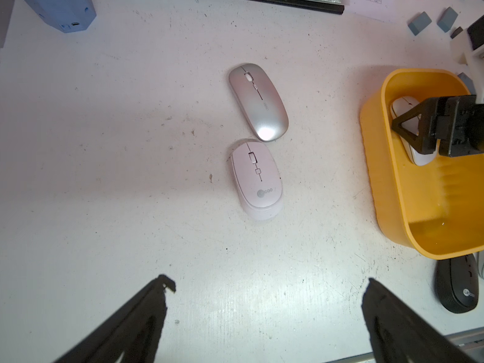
Compute the x-y correction (gripper frame, no approach) needed to point the gripper at the silver mouse located at (255, 92).
A) left by 1 centimetre, then down by 5 centimetres
B) left by 1 centimetre, then up by 5 centimetres
-> B
Which do the jaws come closer to, the black mouse located at (456, 274) or the white mouse located at (257, 177)?
A) the white mouse
B) the black mouse
-> A
What lateral offset separates the yellow storage box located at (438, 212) from the gripper's fingertips?
A) left by 29 centimetres
B) right by 29 centimetres
-> B
